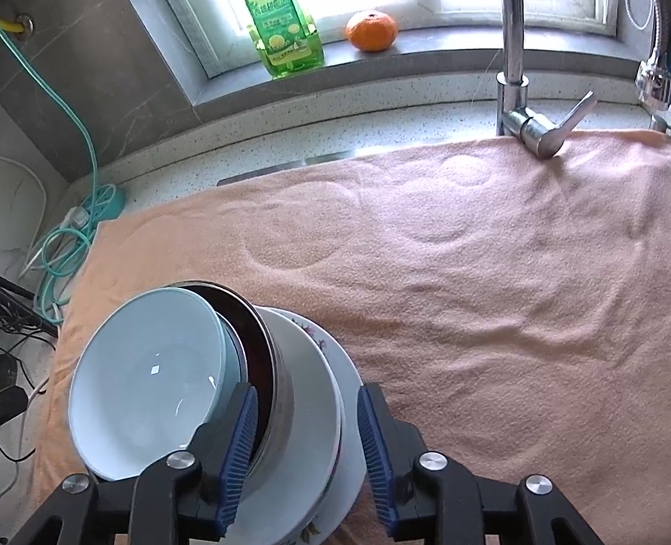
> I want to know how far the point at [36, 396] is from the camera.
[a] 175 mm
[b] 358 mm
b
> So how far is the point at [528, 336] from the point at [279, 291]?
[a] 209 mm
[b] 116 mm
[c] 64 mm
a
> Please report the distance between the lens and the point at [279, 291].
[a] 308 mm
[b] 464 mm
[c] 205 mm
a
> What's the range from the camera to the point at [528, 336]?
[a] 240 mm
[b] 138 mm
a
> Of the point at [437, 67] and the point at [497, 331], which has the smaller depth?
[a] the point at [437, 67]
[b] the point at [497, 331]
b
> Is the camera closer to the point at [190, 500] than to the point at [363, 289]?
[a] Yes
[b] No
a
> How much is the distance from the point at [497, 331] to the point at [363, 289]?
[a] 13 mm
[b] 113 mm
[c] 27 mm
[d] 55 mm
b
